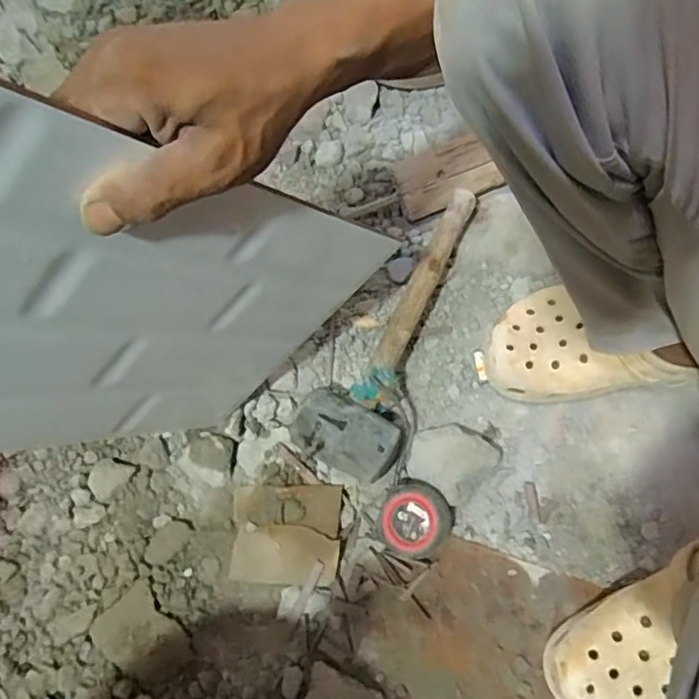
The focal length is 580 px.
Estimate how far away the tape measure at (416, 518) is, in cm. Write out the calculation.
Endpoints: (416, 479), (416, 559)
Actual span: about 7.1 cm
Apparent span = 559 - 479 = 80 px
Depth = focal length * actual span / apparent span = 580 * 7.1 / 80 = 51.5 cm
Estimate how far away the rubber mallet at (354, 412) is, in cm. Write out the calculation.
Endpoints: (477, 200), (296, 446)
Actual span: about 29.9 cm
Apparent span = sqrt((477 - 296)^2 + (446 - 200)^2) = 305 px
Depth = focal length * actual span / apparent span = 580 * 29.9 / 305 = 56.9 cm
